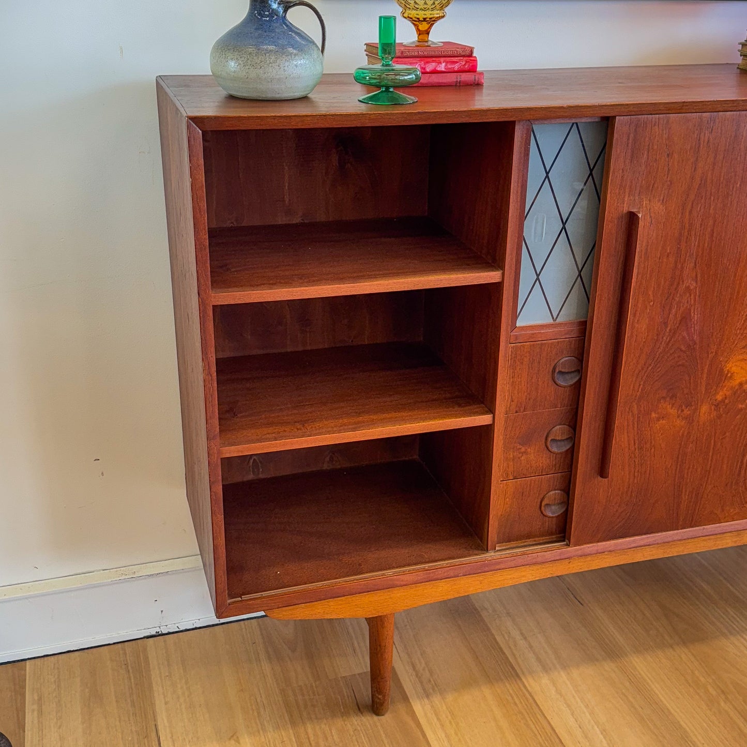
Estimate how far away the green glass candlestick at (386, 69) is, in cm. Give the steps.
Edges: (387, 15), (387, 105)
Actual size ≈ 10.8 cm
Size in pixels = 105 − 15 = 90 px
Focal length ≈ 850 px
Distance from the camera = focal length × actual size / size in pixels = 850 × 10.8 / 90 = 102.0 cm
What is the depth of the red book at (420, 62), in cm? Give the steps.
Edges: (367, 63), (477, 65)
Actual size ≈ 15.2 cm
Size in pixels = √((477 − 367)² + (65 − 63)²) = 110 px
Distance from the camera = focal length × actual size / size in pixels = 850 × 15.2 / 110 = 117.5 cm
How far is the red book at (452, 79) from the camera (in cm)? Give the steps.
Edges: (419, 80), (483, 78)
Actual size ≈ 8.9 cm
Size in pixels = √((483 − 419)² + (80 − 78)²) = 64 px
Distance from the camera = focal length × actual size / size in pixels = 850 × 8.9 / 64 = 118.2 cm
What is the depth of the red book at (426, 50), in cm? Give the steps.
Edges: (365, 50), (474, 49)
Actual size ≈ 15.2 cm
Size in pixels = √((474 − 365)² + (50 − 49)²) = 109 px
Distance from the camera = focal length × actual size / size in pixels = 850 × 15.2 / 109 = 118.5 cm
